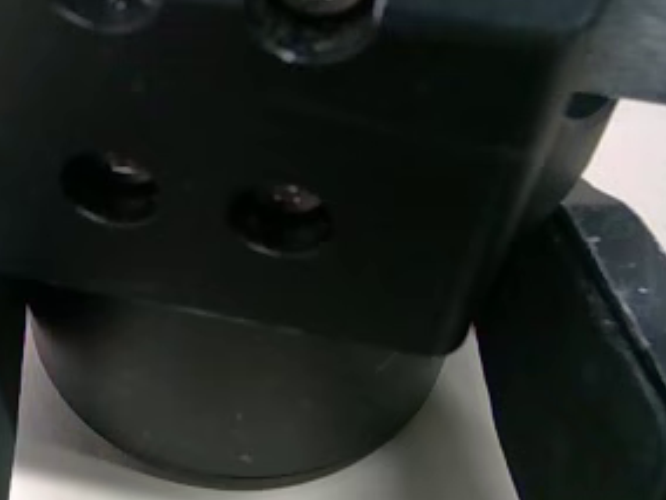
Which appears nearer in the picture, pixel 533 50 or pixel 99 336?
pixel 533 50

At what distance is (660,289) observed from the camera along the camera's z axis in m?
0.072

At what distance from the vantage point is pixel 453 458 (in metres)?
0.100

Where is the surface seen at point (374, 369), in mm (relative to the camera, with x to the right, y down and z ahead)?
(3, 10, 80)

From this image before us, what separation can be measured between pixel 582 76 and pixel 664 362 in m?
0.020

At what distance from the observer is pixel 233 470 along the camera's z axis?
9.0 cm

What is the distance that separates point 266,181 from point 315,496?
46mm

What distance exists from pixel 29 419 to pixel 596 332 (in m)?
0.052

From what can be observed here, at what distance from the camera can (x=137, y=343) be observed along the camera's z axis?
3.07 inches

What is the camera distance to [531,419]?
8.0 centimetres

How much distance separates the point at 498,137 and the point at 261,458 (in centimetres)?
4.4

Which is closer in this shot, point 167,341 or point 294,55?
point 294,55

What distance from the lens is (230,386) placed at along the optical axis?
3.13 inches

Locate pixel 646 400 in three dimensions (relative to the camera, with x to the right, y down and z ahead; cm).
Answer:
(2.0, 1.0, 6.7)

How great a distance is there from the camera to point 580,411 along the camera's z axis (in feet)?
0.241

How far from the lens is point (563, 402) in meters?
0.075

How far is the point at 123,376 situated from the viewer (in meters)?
0.082

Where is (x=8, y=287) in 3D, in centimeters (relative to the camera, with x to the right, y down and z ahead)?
(-2.7, 0.3, 7.5)

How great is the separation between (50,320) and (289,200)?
0.031 metres
